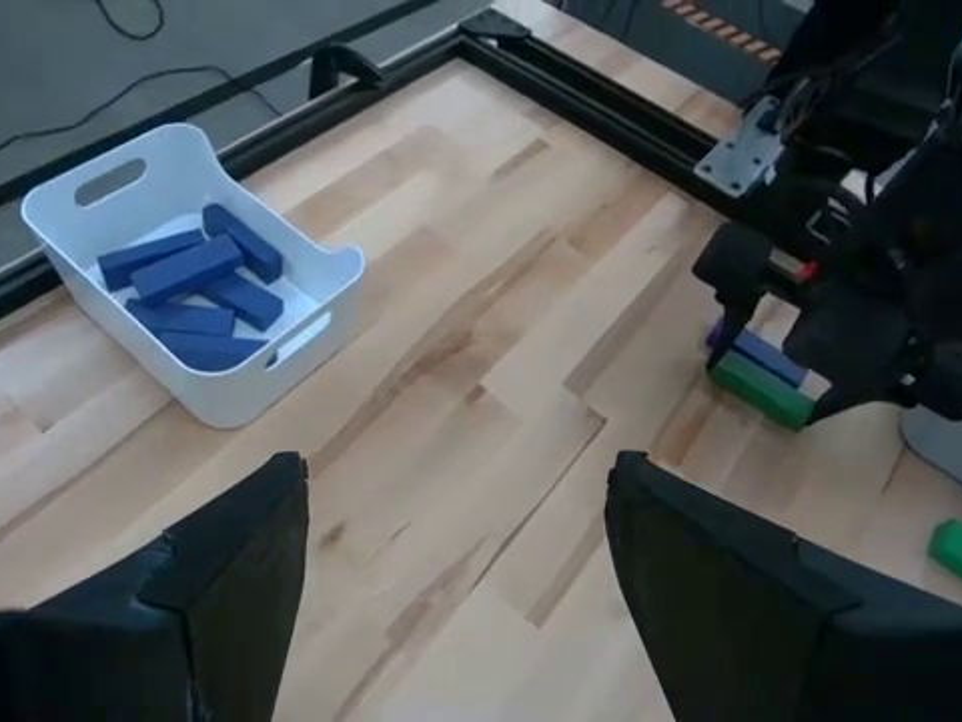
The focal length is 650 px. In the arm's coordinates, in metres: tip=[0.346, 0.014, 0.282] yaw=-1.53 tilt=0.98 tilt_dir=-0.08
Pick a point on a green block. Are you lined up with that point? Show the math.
Green block: pixel (740, 378)
Going straight down, the gripper lands at: (329, 717)
Offset right in the image ≈ 0.291 m
Offset up in the image ≈ 0.226 m
Image right, in the arm's axes = (cos(yaw), sin(yaw)) = (cos(-1.53), sin(-1.53)) = (0.041, -0.999)
Image up, in the arm's axes = (-sin(yaw), cos(yaw)) = (0.999, 0.041)
Move = offset right * image right + offset up * image up = 0.291 * (0.041, -0.999) + 0.226 * (0.999, 0.041) = (0.238, -0.281) m
Goal = tip + move = (0.346, 0.014) + (0.238, -0.281) = (0.584, -0.267) m
Distance to move = sqrt(0.238^2 + (-0.281)^2) = 0.368 m
Lined up (within 0.02 m)? 0.368 >= 0.02, so no
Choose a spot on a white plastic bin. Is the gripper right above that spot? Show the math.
White plastic bin: pixel (179, 181)
Going straight down, the gripper lands at: (329, 717)
Offset right in the image ≈ -0.138 m
Offset up in the image ≈ 0.350 m
Image right, in the arm's axes = (cos(yaw), sin(yaw)) = (cos(-1.53), sin(-1.53)) = (0.041, -0.999)
Image up, in the arm's axes = (-sin(yaw), cos(yaw)) = (0.999, 0.041)
Move = offset right * image right + offset up * image up = -0.138 * (0.041, -0.999) + 0.350 * (0.999, 0.041) = (0.344, 0.152) m
Goal = tip + move = (0.346, 0.014) + (0.344, 0.152) = (0.690, 0.166) m
Distance to move = sqrt(0.344^2 + 0.152^2) = 0.376 m
Lined up (within 0.02 m)? 0.376 >= 0.02, so no
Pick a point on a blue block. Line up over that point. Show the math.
Blue block: pixel (263, 259)
Going straight down, the gripper lands at: (329, 717)
Offset right in the image ≈ -0.068 m
Offset up in the image ≈ 0.292 m
Image right, in the arm's axes = (cos(yaw), sin(yaw)) = (cos(-1.53), sin(-1.53)) = (0.041, -0.999)
Image up, in the arm's axes = (-sin(yaw), cos(yaw)) = (0.999, 0.041)
Move = offset right * image right + offset up * image up = -0.068 * (0.041, -0.999) + 0.292 * (0.999, 0.041) = (0.289, 0.080) m
Goal = tip + move = (0.346, 0.014) + (0.289, 0.080) = (0.635, 0.094) m
Distance to move = sqrt(0.289^2 + 0.080^2) = 0.300 m
Already lined up (within 0.02 m)? 0.300 >= 0.02, so no
